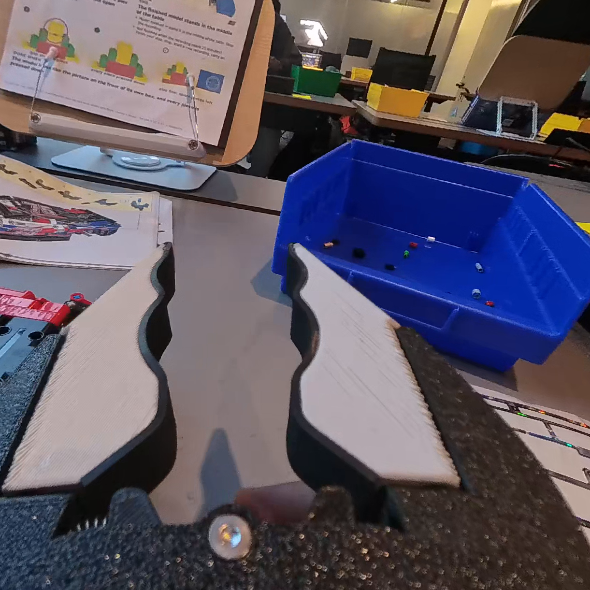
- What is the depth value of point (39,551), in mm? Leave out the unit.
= 46
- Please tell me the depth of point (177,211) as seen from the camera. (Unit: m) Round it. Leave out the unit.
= 0.46
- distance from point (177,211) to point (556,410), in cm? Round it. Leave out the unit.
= 40
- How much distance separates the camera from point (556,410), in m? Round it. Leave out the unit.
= 0.30
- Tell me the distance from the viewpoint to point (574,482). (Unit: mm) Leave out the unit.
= 247
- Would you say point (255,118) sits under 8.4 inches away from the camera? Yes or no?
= no
